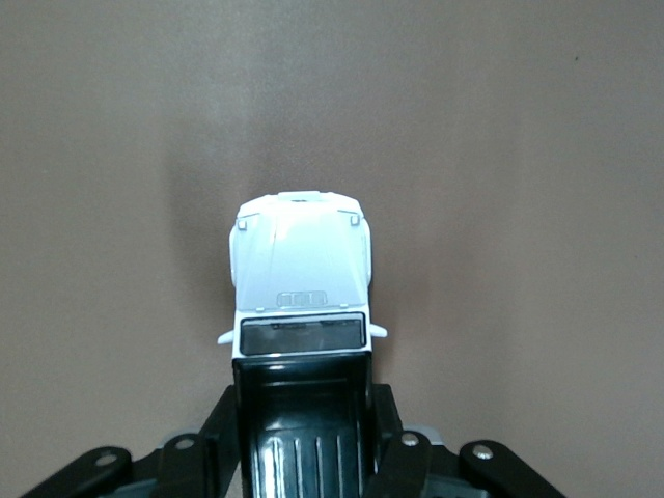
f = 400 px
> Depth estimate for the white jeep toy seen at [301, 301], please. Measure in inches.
5.4 in.
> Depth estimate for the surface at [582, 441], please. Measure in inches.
7.2 in.
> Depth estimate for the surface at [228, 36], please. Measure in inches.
6.2 in.
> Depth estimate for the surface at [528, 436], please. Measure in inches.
7.2 in.
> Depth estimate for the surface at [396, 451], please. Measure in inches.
4.3 in.
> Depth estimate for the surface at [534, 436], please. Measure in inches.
7.2 in.
